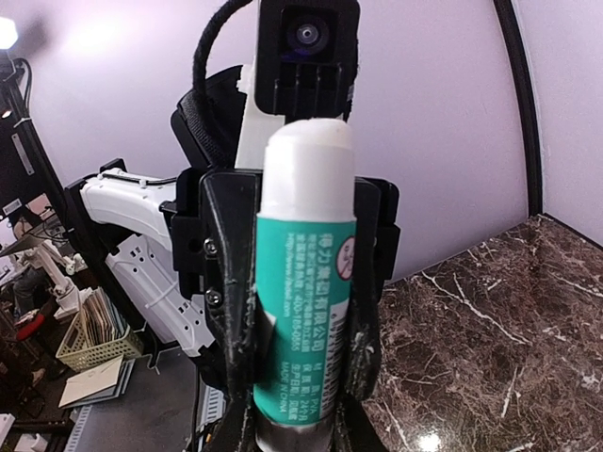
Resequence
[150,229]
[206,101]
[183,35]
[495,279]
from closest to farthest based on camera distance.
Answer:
[206,101] < [150,229] < [183,35] < [495,279]

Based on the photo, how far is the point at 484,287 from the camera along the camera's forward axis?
1.715ft

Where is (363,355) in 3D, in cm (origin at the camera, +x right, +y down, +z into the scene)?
(1.6, 2.9, 6.7)

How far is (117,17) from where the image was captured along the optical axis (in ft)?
1.440

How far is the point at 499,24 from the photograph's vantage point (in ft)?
1.643

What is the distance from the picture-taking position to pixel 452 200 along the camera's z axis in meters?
0.637

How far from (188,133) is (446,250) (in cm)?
64.1

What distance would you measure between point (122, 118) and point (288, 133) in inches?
22.57

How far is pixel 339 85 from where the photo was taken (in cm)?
11.7

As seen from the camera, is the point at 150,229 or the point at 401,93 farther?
the point at 401,93

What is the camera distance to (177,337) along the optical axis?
1.444 feet

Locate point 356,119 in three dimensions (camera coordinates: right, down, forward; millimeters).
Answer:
(116, -196, 560)

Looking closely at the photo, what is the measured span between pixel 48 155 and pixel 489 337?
0.878 meters

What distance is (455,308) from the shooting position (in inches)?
20.28

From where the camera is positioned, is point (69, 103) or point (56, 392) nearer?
point (69, 103)

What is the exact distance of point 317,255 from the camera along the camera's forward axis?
0.067m

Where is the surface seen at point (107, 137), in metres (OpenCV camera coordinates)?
(-0.348, -0.167, 0.525)

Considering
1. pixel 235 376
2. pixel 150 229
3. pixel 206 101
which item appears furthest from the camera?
pixel 150 229

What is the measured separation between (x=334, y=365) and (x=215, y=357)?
407 millimetres

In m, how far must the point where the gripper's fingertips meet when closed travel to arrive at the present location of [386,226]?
0.090

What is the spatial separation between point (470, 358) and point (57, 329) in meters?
3.311

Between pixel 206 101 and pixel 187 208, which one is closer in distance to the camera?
pixel 187 208

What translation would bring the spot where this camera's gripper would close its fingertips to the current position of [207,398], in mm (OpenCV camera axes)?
(-158, 268, 435)

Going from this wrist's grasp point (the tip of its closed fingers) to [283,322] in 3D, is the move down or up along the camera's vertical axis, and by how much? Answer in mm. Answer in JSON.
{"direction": "up", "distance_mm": 31}

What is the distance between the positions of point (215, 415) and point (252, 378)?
529mm

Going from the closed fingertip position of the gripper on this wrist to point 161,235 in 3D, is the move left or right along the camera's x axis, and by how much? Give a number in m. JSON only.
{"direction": "left", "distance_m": 0.124}

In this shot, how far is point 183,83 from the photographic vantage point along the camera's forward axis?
0.507 meters
